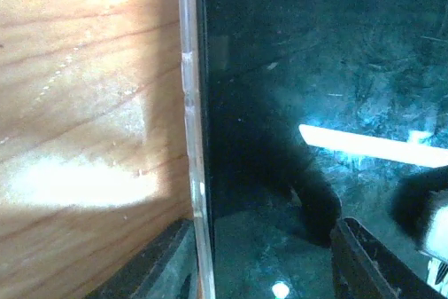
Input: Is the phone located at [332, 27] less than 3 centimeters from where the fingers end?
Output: no
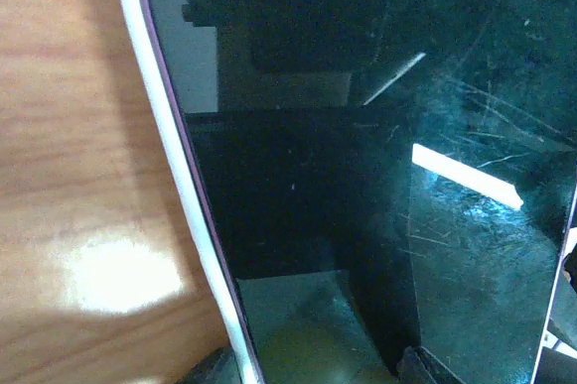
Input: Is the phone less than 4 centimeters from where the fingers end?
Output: no
